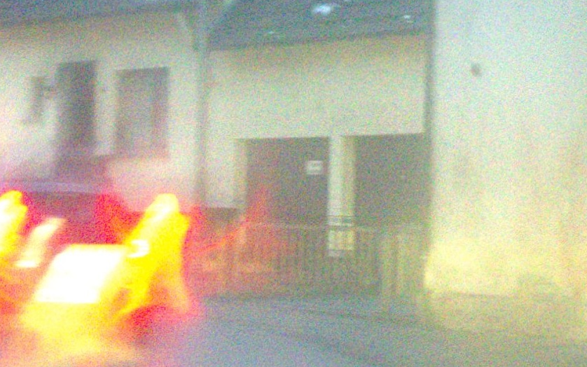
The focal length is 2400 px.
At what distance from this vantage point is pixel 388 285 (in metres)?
29.6

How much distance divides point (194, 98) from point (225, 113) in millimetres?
1026

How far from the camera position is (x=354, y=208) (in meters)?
33.1

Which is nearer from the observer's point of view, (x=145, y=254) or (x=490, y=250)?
(x=145, y=254)

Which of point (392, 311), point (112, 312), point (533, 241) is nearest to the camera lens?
point (112, 312)

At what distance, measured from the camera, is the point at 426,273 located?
2402 cm

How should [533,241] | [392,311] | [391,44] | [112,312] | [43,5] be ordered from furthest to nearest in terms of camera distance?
[43,5]
[391,44]
[392,311]
[533,241]
[112,312]

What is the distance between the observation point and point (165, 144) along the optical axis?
36.3m

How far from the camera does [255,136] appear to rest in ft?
115

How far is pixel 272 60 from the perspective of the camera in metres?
34.6

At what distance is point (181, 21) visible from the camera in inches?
1438

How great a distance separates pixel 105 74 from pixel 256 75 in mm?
3902

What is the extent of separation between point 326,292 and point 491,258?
23.5 feet

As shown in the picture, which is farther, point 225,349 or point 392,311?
point 392,311

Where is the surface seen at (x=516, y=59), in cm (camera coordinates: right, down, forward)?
(204, -113, 2194)

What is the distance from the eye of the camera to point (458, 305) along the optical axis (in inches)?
897

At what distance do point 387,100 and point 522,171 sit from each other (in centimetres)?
1069

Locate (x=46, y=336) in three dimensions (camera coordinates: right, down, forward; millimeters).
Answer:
(-2015, 1240, 19584)

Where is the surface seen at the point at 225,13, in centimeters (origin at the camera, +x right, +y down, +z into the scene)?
(-99, -248, 3535)

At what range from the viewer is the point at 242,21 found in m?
35.1

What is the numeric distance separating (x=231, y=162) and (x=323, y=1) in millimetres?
3041

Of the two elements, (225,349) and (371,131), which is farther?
(371,131)

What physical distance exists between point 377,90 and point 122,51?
658 centimetres
